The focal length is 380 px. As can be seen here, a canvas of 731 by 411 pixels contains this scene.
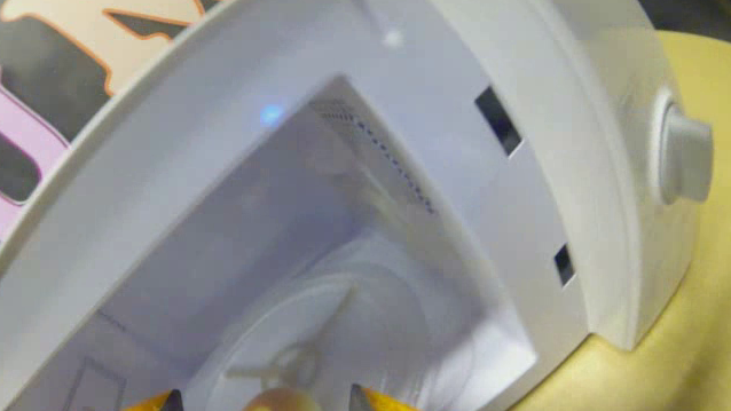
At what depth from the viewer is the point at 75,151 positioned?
6.0cm

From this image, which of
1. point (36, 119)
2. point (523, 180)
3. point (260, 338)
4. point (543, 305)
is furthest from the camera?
point (36, 119)

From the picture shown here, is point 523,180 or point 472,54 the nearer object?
point 472,54

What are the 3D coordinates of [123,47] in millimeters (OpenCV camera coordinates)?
(-309, -264, 383)

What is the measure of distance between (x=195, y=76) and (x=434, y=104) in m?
0.06

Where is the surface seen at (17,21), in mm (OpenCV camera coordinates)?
(-470, -347, 291)

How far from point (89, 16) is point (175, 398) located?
554 mm

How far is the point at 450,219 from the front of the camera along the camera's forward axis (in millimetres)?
127

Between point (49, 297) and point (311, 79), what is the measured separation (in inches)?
3.62

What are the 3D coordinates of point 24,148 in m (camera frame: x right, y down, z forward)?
(-0.480, -0.116, 0.358)

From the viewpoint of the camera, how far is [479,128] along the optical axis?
107mm

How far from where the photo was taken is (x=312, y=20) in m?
0.08

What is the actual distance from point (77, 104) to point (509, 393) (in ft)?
1.94

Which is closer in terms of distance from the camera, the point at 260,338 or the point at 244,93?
the point at 244,93

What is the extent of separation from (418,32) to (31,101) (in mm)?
556

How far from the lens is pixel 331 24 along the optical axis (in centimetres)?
7.9

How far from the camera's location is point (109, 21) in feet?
1.19

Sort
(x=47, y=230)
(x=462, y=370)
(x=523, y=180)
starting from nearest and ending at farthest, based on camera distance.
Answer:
(x=47, y=230), (x=523, y=180), (x=462, y=370)

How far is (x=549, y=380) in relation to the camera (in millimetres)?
181

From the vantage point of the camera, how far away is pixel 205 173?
7.7cm

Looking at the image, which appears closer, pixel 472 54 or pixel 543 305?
pixel 472 54

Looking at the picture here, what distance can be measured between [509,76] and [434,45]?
0.03 meters

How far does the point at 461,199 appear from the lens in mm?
117
